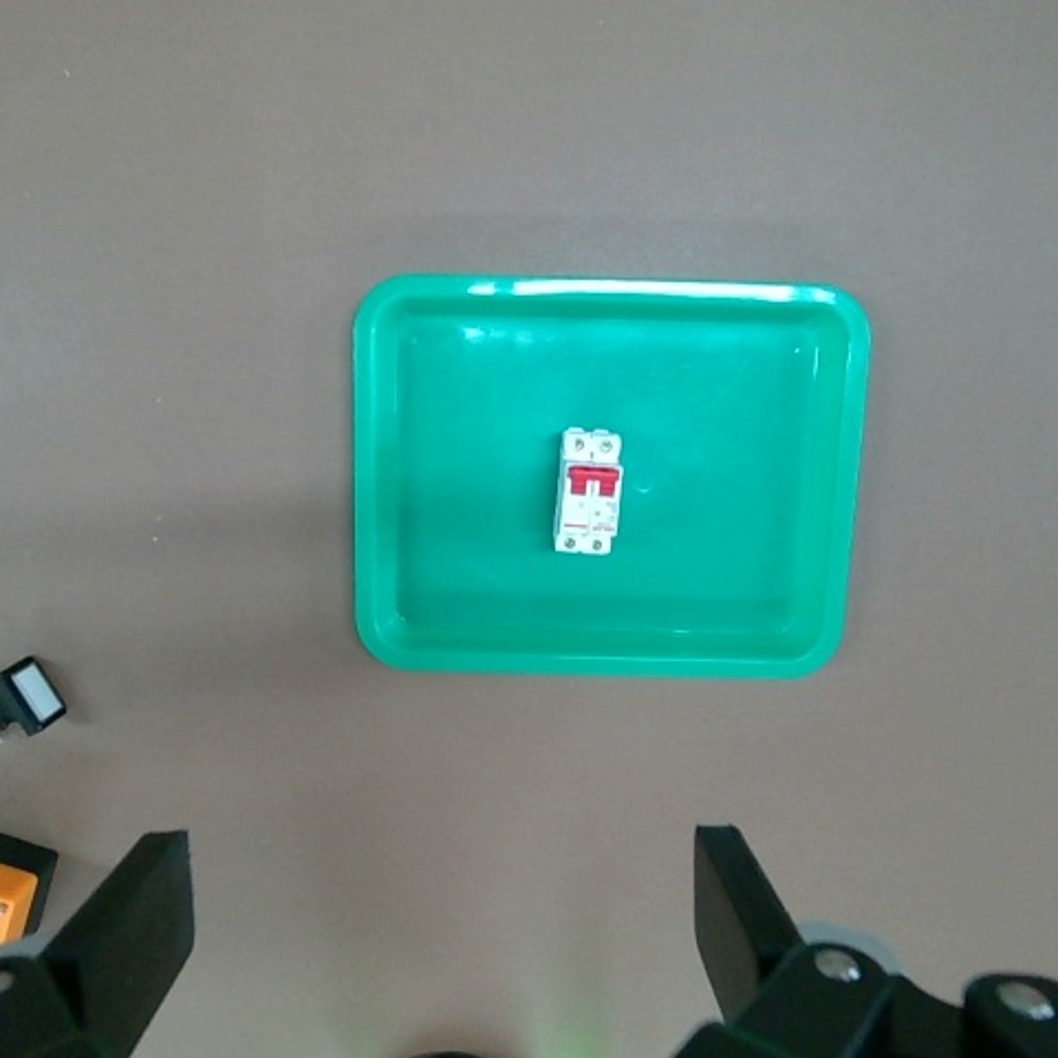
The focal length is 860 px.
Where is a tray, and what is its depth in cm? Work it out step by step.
Pixel: (726, 384)
Edge pixels: (354, 471), (857, 482)
Apparent span = √((857 - 354)² + (482 - 471)²) = 503 px
Actual span ≈ 33.0 cm
Distance from the camera = focal length × actual span / apparent span = 860 × 33.0 / 503 = 56.4 cm
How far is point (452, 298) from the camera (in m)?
0.541
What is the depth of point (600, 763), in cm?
62.3
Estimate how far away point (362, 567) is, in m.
0.578
